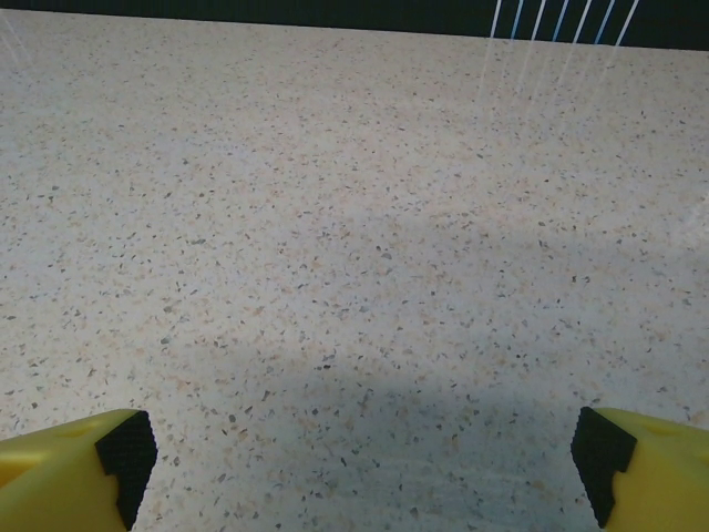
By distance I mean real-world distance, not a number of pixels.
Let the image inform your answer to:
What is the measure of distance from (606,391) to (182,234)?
219 millimetres

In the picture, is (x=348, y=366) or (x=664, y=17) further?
(x=664, y=17)

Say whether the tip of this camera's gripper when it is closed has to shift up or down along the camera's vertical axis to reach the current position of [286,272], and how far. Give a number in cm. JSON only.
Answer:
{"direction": "up", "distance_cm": 3.4}

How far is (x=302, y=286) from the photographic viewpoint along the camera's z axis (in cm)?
21.4

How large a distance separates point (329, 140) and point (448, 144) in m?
0.080

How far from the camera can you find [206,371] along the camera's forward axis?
0.607 ft

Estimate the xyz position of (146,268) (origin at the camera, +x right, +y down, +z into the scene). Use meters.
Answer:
(-0.108, -0.001, 0.222)

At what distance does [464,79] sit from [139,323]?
0.974 feet

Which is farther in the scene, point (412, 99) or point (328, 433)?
point (412, 99)

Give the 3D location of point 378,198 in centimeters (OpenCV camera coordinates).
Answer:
(1.3, -4.2, 25.5)

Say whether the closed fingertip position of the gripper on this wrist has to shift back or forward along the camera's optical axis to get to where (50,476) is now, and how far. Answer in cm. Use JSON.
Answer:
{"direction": "back", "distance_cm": 2.9}

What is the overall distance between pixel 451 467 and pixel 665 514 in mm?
100

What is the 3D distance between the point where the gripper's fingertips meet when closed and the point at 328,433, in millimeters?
82

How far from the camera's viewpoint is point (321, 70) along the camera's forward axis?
35.6 centimetres

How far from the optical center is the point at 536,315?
0.203 meters

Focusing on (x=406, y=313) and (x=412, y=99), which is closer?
(x=406, y=313)

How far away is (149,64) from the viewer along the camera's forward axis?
364 millimetres

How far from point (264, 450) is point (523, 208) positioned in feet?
0.617

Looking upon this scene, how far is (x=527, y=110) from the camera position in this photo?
31.7 cm

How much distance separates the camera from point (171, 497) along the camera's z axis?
154 millimetres

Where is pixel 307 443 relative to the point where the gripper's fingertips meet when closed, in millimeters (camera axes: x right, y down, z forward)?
(-20, 32, 73)

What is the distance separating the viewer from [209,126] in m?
0.304

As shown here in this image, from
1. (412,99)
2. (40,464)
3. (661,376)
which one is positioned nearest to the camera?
(40,464)

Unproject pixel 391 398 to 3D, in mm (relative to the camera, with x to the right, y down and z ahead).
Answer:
(15, 52, 177)

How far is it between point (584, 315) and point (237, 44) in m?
0.361

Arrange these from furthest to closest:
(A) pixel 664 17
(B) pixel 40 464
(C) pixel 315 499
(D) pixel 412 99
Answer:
(A) pixel 664 17 > (D) pixel 412 99 > (C) pixel 315 499 > (B) pixel 40 464

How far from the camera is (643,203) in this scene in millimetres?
252
